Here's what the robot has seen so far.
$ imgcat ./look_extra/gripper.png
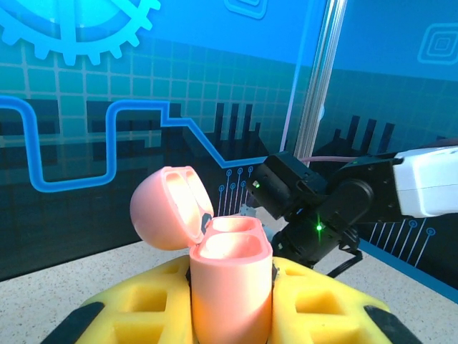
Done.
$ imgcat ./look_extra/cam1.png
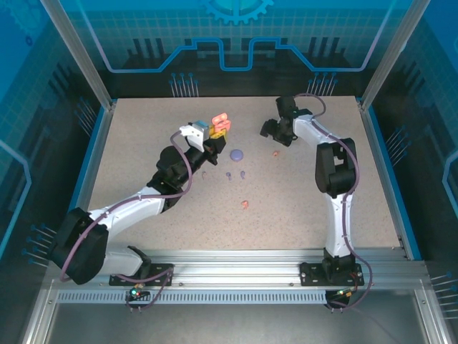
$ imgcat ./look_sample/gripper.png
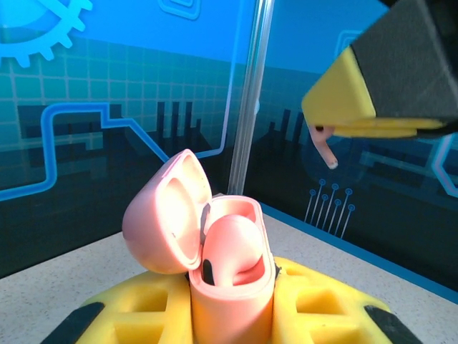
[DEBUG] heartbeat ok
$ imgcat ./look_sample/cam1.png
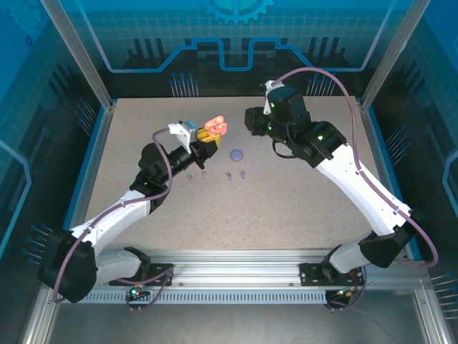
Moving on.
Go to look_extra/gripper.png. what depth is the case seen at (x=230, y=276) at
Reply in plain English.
The image puts the case seen at (x=230, y=276) at a depth of 6 centimetres.

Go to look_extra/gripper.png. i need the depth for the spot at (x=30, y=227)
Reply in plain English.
The distance from the camera to the spot at (x=30, y=227) is 45 centimetres.

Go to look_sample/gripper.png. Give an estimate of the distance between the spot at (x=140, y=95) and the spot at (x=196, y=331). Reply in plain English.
Going straight from the spot at (x=140, y=95) to the spot at (x=196, y=331) covers 59 centimetres.

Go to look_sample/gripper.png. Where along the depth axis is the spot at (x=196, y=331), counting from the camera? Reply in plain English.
The z-distance from the camera to the spot at (x=196, y=331) is 6 centimetres.

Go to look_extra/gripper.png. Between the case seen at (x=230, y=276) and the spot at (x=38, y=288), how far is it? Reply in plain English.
The vector from the spot at (x=38, y=288) to the case seen at (x=230, y=276) has a length of 52 centimetres.

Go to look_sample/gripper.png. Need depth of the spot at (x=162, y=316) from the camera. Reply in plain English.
The distance from the camera to the spot at (x=162, y=316) is 6 centimetres.

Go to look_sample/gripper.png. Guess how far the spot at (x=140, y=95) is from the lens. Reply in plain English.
The image puts the spot at (x=140, y=95) at a depth of 58 centimetres.

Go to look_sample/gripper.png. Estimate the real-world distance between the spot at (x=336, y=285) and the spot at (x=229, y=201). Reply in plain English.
The spot at (x=336, y=285) and the spot at (x=229, y=201) sit about 5 centimetres from each other.

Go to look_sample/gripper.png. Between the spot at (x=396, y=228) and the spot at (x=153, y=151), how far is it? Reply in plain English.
The spot at (x=396, y=228) lies at a distance from the spot at (x=153, y=151) of about 61 centimetres.

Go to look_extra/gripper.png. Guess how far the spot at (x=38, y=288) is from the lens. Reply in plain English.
The spot at (x=38, y=288) lies at roughly 44 centimetres from the camera.

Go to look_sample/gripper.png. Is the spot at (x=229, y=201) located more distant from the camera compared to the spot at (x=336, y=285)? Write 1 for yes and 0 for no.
1

